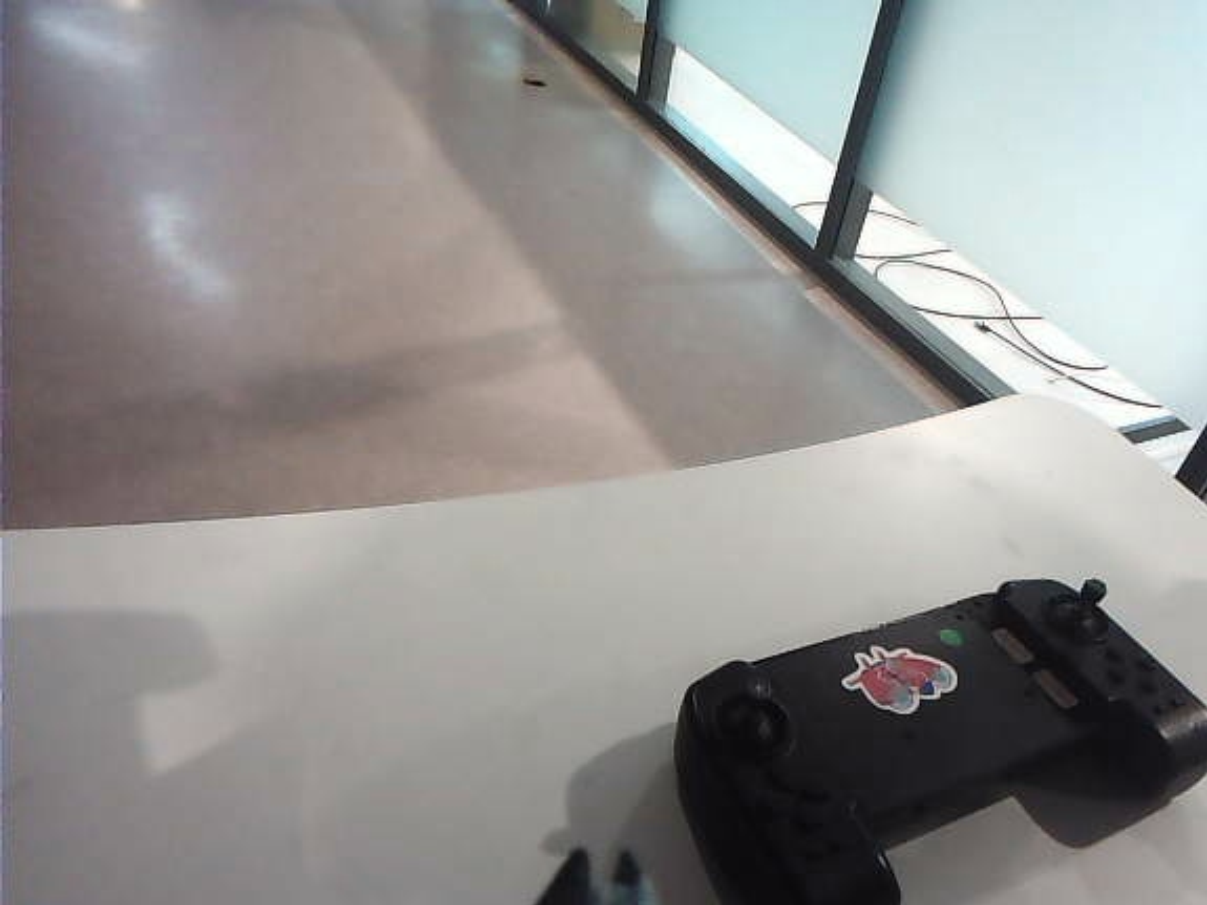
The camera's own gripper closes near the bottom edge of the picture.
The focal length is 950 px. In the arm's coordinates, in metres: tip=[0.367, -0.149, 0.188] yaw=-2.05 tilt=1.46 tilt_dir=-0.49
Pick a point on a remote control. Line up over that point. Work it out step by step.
Remote control: at (823, 750)
Spot straight below the gripper: below the image
Offset right in the image: about 0.077 m
Offset up in the image: about 0.179 m
Image right, in the arm's axes = (cos(yaw), sin(yaw)) = (cos(-2.05), sin(-2.05)) = (-0.461, -0.887)
Image up, in the arm's axes = (-sin(yaw), cos(yaw)) = (0.887, -0.461)
Move = offset right * image right + offset up * image up = 0.077 * (-0.461, -0.887) + 0.179 * (0.887, -0.461) = (0.123, -0.151) m
New position = tip + move = (0.367, -0.149) + (0.123, -0.151) = (0.490, -0.300) m
Length of the move = sqrt(0.123^2 + (-0.151)^2) = 0.195 m
Already lined up (within 0.02 m)? 0.195 >= 0.02, so no
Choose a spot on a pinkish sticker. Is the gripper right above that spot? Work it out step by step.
Pinkish sticker: at (903, 677)
Spot straight below the gripper: below the image
Offset right in the image: about 0.116 m
Offset up in the image: about 0.225 m
Image right, in the arm's axes = (cos(yaw), sin(yaw)) = (cos(-2.05), sin(-2.05)) = (-0.461, -0.887)
Image up, in the arm's axes = (-sin(yaw), cos(yaw)) = (0.887, -0.461)
Move = offset right * image right + offset up * image up = 0.116 * (-0.461, -0.887) + 0.225 * (0.887, -0.461) = (0.146, -0.207) m
New position = tip + move = (0.367, -0.149) + (0.146, -0.207) = (0.513, -0.356) m
Length of the move = sqrt(0.146^2 + (-0.207)^2) = 0.253 m
Lined up (within 0.02 m)? 0.253 >= 0.02, so no
